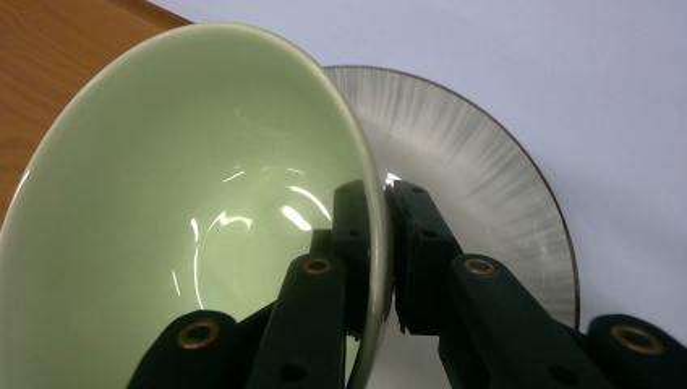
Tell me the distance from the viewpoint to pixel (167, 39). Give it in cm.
Around 11.3 centimeters.
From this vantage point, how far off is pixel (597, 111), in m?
The depth is 0.178 meters.
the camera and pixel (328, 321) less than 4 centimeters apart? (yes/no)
No
